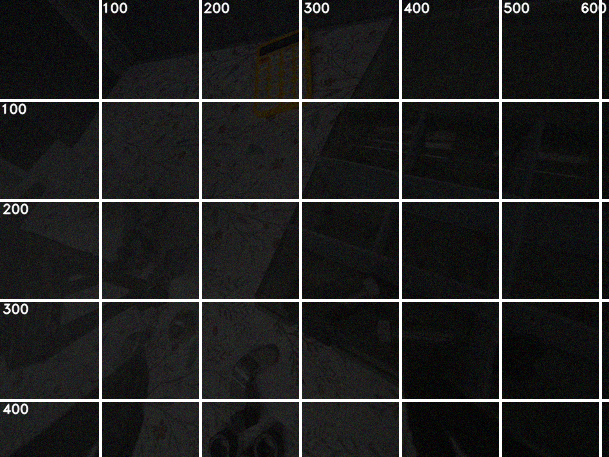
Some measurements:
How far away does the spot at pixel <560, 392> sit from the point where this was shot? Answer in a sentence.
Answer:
The distance from the camera to the spot at pixel <560, 392> comes out to 0.181 meters.
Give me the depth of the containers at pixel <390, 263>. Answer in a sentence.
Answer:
The distance between the lens and the containers at pixel <390, 263> is 0.185 meters.
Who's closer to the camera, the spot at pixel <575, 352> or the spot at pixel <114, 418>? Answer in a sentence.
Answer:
Of the spot at pixel <575, 352> and the spot at pixel <114, 418>, the one in front from the camera's view is the spot at pixel <114, 418>.
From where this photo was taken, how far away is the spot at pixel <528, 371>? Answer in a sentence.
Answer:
The depth of the spot at pixel <528, 371> is 0.176 meters.
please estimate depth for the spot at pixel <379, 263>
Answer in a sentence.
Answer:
The spot at pixel <379, 263> appears at a camera distance of 0.195 meters.
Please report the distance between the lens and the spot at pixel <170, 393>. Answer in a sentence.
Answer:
From where the picture was taken, the spot at pixel <170, 393> is about 0.241 meters away.
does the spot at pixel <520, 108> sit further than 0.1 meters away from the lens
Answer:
Yes.
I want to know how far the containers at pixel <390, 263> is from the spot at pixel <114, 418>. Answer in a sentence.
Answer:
The distance from the containers at pixel <390, 263> to the spot at pixel <114, 418> is 0.164 meters.
